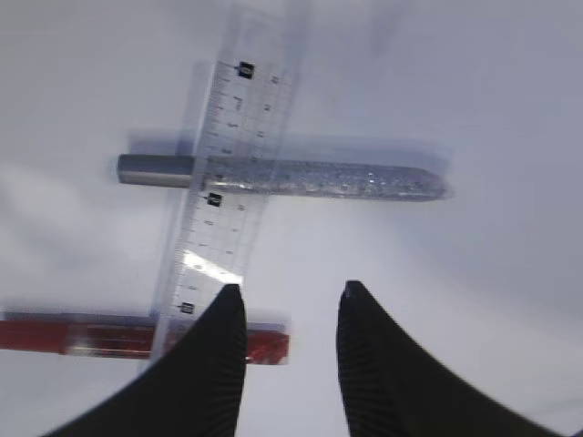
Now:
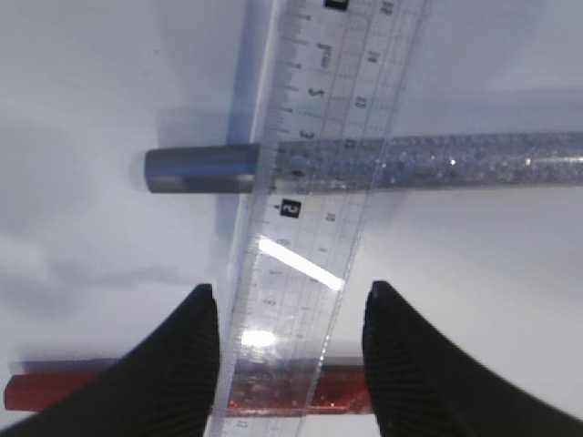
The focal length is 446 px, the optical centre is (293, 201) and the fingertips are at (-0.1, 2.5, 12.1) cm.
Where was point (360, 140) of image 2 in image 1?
[260, 158]
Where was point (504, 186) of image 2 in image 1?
[352, 196]
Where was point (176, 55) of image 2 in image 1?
[144, 92]
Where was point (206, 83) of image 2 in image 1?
[163, 112]
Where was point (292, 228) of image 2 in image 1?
[215, 213]
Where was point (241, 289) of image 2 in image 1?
[178, 255]
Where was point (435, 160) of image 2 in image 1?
[309, 175]
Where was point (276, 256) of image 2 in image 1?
[203, 233]
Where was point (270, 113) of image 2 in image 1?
[203, 136]
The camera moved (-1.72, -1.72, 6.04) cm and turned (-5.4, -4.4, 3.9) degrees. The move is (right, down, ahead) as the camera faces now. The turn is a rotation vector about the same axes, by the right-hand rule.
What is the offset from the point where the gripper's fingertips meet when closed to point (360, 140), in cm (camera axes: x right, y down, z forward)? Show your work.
Match in image 1: (260, 158)
Lens distortion: small
Corrected for the turn = (260, 158) rotated by (5.4, 4.4, -3.9) degrees = (290, 116)
Disparity in x = 290 - 360 = -70 px
Pixels from centre = 290 - 293 = -3 px
Depth = (focal length × move right - pixels from centre × move ahead) / disparity = (446 × (-1.72) - (-3) × 6.04) / (-70) = (-767.12 - (-18.12)) / (-70) = -749 / (-70) = 10.7 cm
Right of the camera = (x - centre x) × depth / focal length = (360 - 293) × 10.7 / 446 = 1.6 cm
Down from the camera = (y - centre y) × depth / focal length = (140 - 201) × 10.7 / 446 = -1.5 cm
Offset = (right, down, depth) - fingertips = (1.6, -1.5, 10.7) - (-0.1, 2.5, 12.1) = (1.7, -4.0, -1.4) cm
Between the fingers? no
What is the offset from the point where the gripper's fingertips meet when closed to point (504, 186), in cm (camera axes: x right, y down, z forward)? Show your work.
Match in image 1: (352, 196)
Lens distortion: small
Corrected for the turn = (352, 196) rotated by (5.4, 4.4, -3.9) degrees = (386, 148)
Disparity in x = 386 - 504 = -118 px
Pixels from centre = 386 - 293 = 93 px
Depth = (focal length × move right - pixels from centre × move ahead) / disparity = (446 × (-1.72) - 93 × 6.04) / (-118) = (-767.12 - 561.72) / (-118) = -1328.84 / (-118) = 11.3 cm
Right of the camera = (x - centre x) × depth / focal length = (504 - 293) × 11.3 / 446 = 5.3 cm
Down from the camera = (y - centre y) × depth / focal length = (186 - 201) × 11.3 / 446 = -0.4 cm
Offset = (right, down, depth) - fingertips = (5.3, -0.4, 11.3) - (-0.1, 2.5, 12.1) = (5.4, -2.9, -0.8) cm
Between the fingers? no
